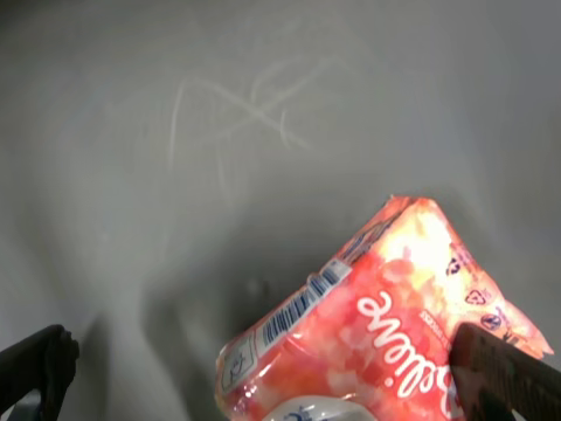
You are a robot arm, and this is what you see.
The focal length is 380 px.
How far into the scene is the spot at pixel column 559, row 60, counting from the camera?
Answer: 117 millimeters.
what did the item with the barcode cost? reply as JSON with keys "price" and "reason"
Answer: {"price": null, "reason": "can't tell from the photo, no price is visible"}
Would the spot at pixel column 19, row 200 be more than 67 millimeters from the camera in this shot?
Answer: Yes.
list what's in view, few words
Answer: red-pink packet, two black gripper fingertips, scratched grey surface
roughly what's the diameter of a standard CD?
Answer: A standard CD is about 12 cm across.
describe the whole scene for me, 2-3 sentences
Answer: A shiny red and pink packet with white lettering and a barcode lies on a plain grey surface marked with light scratches. Dark gripper fingertips show at the lower left and lower right edges, with the right one overlapping the packet in view.
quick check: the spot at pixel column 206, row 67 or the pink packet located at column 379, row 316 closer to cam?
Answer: The pink packet located at column 379, row 316.
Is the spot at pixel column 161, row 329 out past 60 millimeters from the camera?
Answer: Yes.
